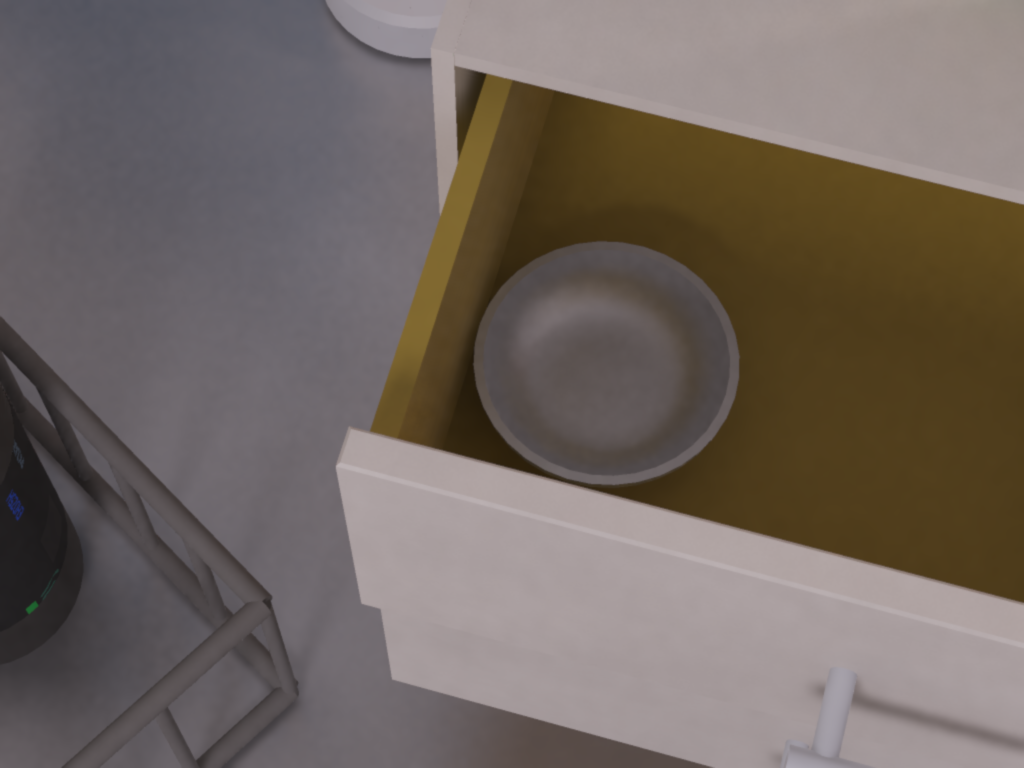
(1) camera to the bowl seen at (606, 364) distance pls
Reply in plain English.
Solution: The depth at the bowl seen at (606, 364) is 738 millimetres.
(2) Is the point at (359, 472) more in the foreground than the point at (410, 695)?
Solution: yes
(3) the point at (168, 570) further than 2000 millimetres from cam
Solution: no
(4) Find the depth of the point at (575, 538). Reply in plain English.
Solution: The picture puts the point at (575, 538) at a depth of 600 millimetres.
